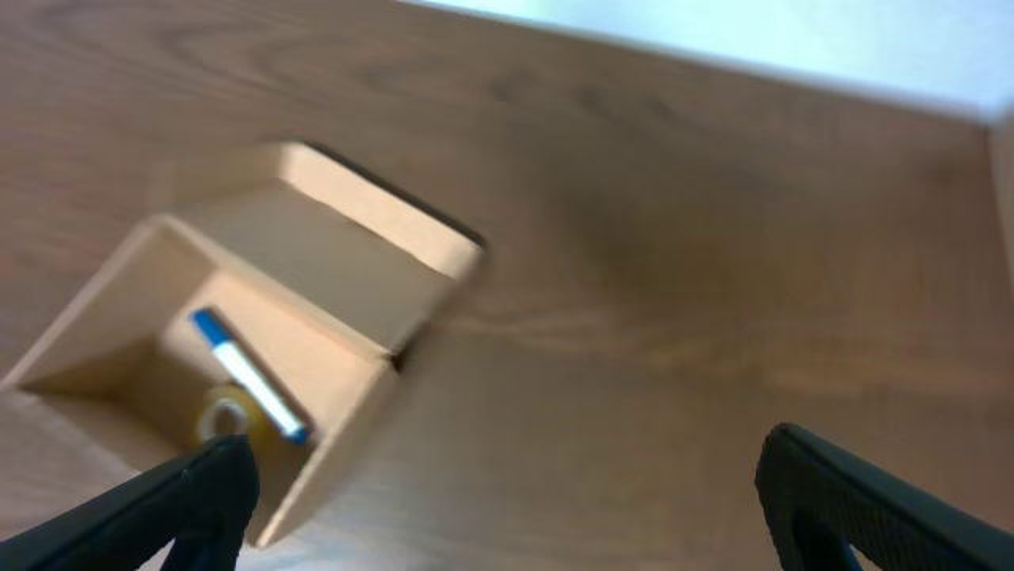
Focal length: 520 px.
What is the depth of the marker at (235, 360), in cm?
43.4
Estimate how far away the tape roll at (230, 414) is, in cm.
41.3
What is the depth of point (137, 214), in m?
0.448
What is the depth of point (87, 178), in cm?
45.3
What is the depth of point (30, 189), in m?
0.446
